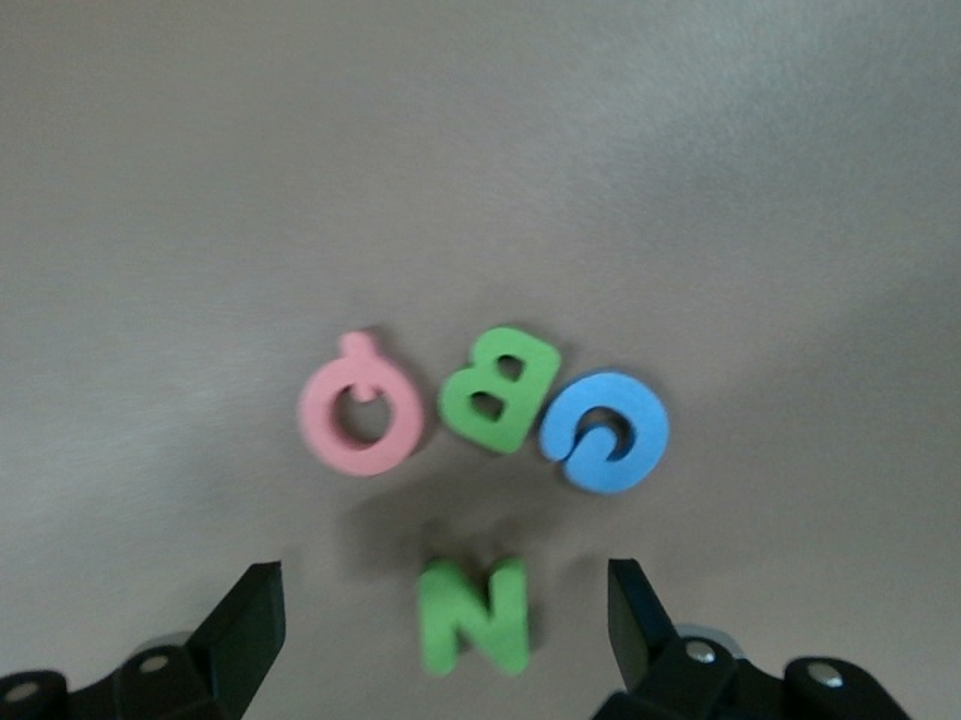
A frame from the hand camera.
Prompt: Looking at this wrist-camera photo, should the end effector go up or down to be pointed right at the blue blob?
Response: up

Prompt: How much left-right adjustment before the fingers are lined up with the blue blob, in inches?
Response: 1.7 to the right

